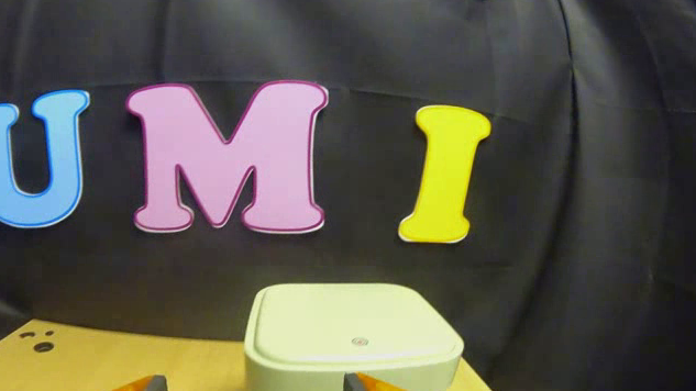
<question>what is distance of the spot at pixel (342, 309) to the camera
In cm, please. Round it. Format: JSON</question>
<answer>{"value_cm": 36}</answer>
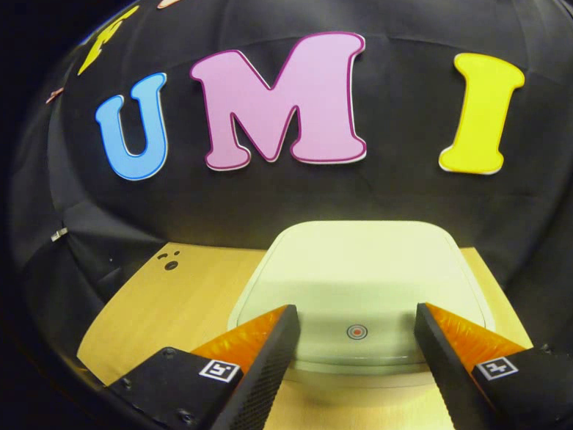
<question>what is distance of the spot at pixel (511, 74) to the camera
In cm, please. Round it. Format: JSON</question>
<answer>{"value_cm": 21}</answer>
